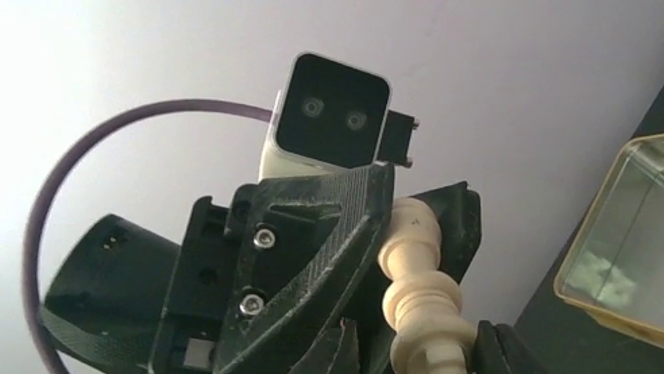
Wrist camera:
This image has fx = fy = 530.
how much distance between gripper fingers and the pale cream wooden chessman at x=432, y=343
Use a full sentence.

The pale cream wooden chessman at x=432, y=343 sits 0.6 cm from the gripper's fingertips.

